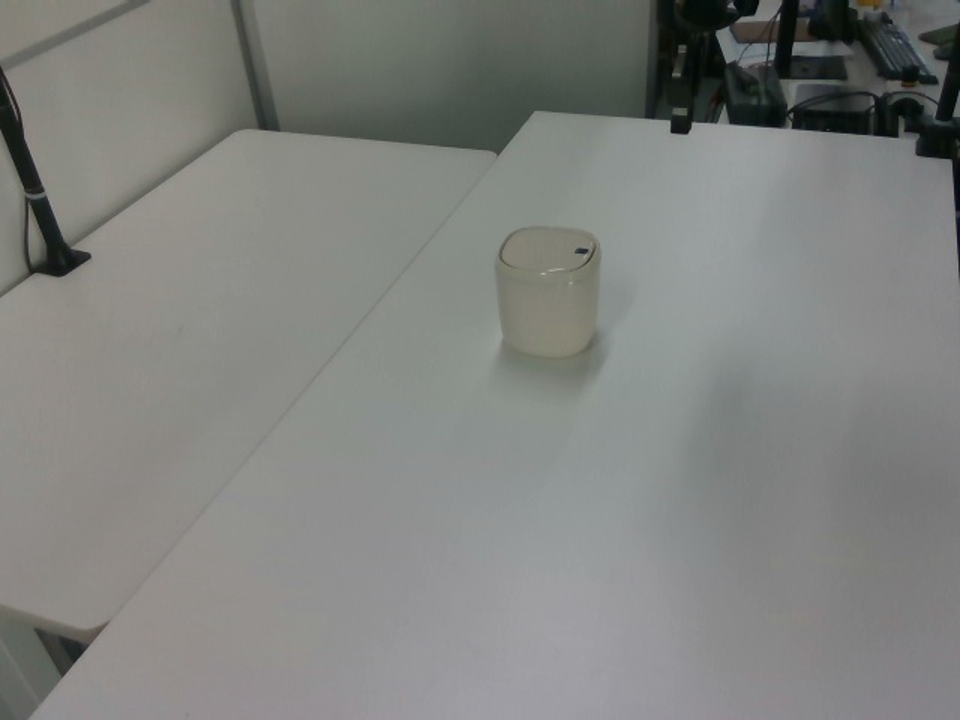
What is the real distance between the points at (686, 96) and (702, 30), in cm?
6.9
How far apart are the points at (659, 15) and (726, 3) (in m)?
0.069
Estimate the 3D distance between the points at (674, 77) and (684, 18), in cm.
5.8
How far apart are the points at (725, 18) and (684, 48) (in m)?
0.051
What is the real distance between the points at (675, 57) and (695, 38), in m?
0.028
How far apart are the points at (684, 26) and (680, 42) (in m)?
0.018
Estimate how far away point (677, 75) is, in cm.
96.7
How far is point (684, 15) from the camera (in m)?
0.946
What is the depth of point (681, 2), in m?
0.940
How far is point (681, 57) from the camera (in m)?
0.971
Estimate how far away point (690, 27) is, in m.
0.952
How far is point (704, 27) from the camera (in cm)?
95.2
